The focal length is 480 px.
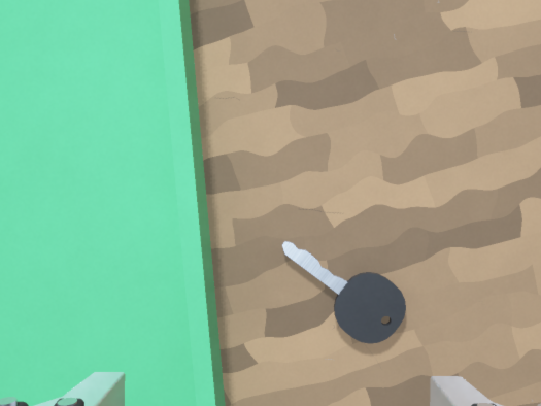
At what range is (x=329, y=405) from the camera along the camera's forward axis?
0.199m

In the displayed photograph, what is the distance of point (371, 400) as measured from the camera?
199 millimetres

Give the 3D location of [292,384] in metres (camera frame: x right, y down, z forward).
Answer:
(0.009, 0.075, 0.199)

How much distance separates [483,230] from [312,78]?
92 millimetres

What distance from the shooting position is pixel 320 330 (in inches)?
7.76

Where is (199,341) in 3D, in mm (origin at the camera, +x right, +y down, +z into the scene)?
(-26, 51, 176)

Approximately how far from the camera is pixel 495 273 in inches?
7.63

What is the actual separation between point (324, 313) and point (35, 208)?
0.404ft

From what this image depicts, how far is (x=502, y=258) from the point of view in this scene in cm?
19.3

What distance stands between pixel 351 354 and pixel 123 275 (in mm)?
99

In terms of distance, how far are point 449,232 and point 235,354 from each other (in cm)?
10.1

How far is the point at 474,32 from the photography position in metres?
0.187

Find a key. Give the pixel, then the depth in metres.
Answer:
[358, 299], 0.193 metres

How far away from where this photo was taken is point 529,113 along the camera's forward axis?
189mm

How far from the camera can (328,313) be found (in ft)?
0.645
